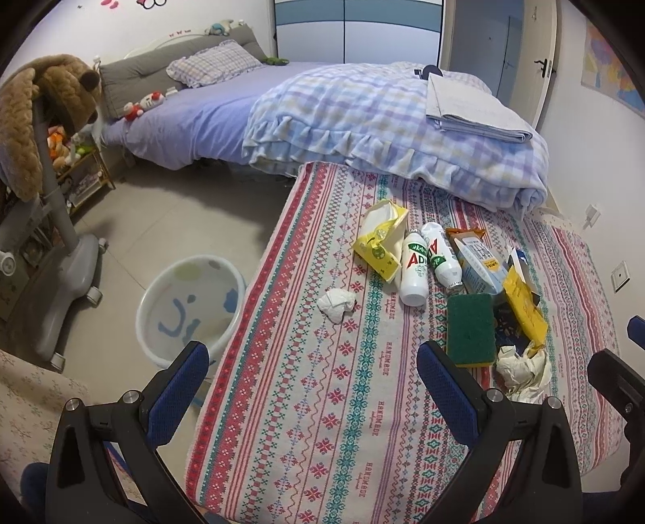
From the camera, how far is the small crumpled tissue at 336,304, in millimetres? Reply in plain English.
In this image, the depth of the small crumpled tissue at 336,304 is roughly 312 mm.
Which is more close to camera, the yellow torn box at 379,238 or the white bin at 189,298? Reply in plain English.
The yellow torn box at 379,238 and the white bin at 189,298 differ in depth, and the closer of them is the yellow torn box.
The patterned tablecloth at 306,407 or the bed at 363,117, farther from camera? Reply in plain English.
Of the two, the patterned tablecloth at 306,407 and the bed at 363,117, the farther is the bed.
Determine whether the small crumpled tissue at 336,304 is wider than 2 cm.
yes
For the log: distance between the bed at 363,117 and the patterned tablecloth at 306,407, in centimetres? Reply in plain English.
The actual distance between the bed at 363,117 and the patterned tablecloth at 306,407 is close to 50.1 cm.
